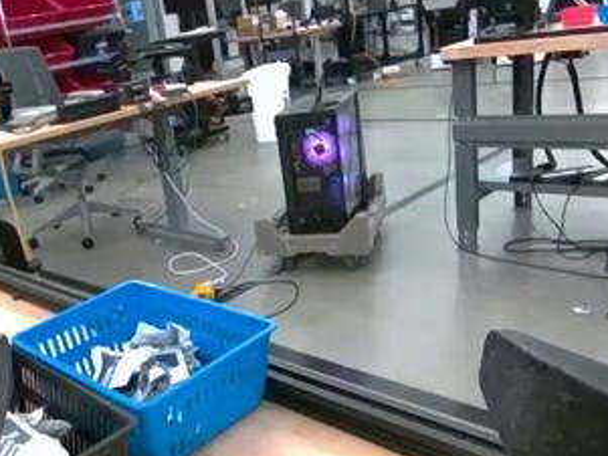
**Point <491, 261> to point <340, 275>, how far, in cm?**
They're about 52 cm apart.

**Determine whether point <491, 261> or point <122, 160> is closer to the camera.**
Point <491, 261> is nearer.

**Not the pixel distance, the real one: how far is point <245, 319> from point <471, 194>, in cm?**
The distance is about 222 cm.

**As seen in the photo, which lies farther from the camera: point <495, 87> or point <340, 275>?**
Point <495, 87> is deeper.

